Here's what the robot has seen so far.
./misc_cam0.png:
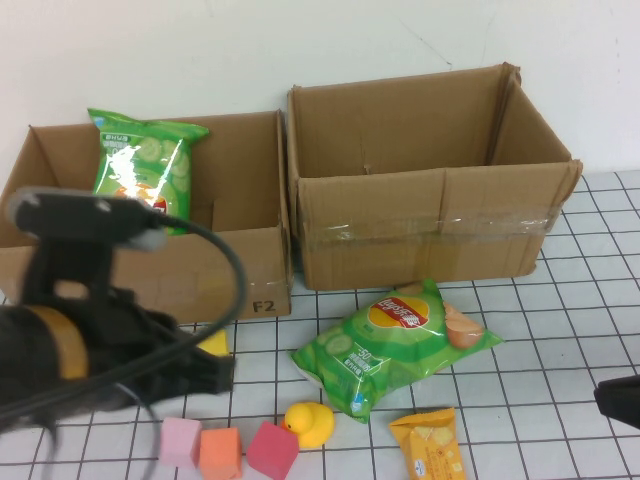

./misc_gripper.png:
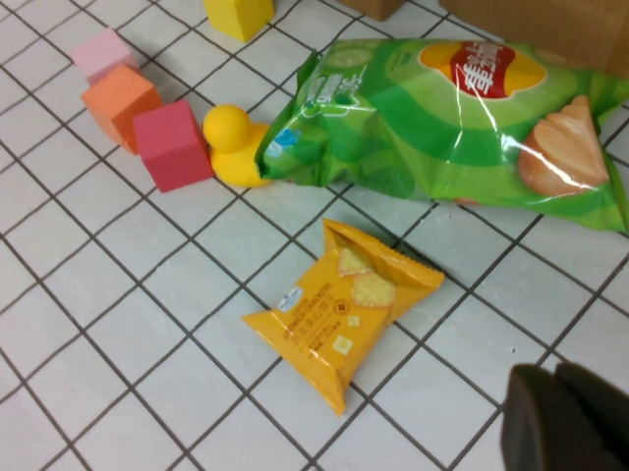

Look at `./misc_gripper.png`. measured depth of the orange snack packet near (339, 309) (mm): 286
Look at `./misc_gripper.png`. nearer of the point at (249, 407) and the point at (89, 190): point at (249, 407)
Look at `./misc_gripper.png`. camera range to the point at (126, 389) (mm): 309
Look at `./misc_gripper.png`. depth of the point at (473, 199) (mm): 288
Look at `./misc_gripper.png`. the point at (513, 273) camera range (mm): 312
